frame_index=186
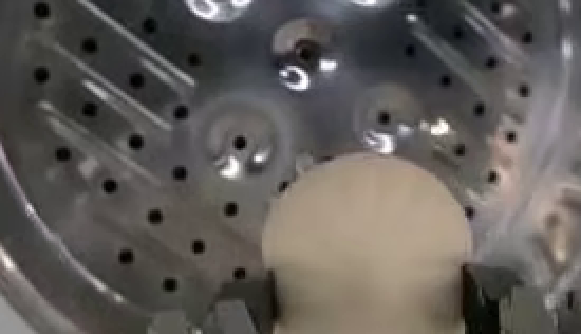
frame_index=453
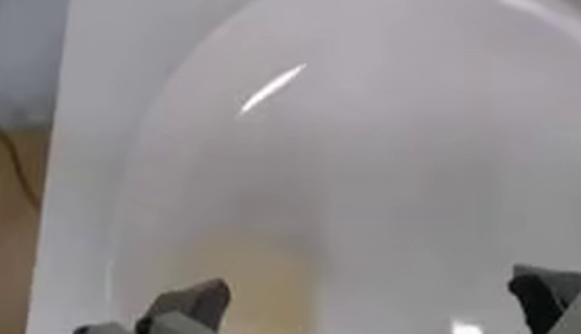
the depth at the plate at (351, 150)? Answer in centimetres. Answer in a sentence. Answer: The camera is 38 centimetres from the plate at (351, 150).
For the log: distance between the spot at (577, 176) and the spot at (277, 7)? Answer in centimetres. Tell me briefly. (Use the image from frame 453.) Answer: Roughly 19 centimetres.
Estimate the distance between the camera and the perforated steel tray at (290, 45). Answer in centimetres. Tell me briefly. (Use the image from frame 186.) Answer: Maybe 33 centimetres.
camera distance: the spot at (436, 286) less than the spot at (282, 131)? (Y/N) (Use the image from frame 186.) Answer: Y
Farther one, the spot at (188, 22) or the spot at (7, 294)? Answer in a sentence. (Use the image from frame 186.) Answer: The spot at (188, 22) is the farther one.
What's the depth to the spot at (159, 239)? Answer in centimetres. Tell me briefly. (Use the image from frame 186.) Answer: 33 centimetres from the camera.
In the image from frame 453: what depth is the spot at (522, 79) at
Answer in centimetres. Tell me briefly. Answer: Approximately 37 centimetres.
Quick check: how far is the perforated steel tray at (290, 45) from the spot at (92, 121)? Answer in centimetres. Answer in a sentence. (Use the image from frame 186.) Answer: It comes to 10 centimetres.
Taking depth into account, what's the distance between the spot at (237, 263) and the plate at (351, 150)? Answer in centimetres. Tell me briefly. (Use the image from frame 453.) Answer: Roughly 9 centimetres.
